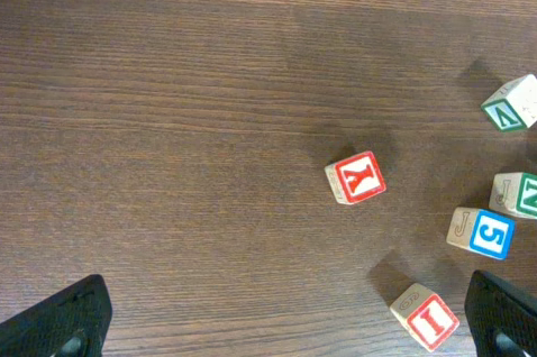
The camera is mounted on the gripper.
Query: Is the red-marked cube at column 353, row 174 to your left, gripper-wise? Format: JSON
Result: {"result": false}
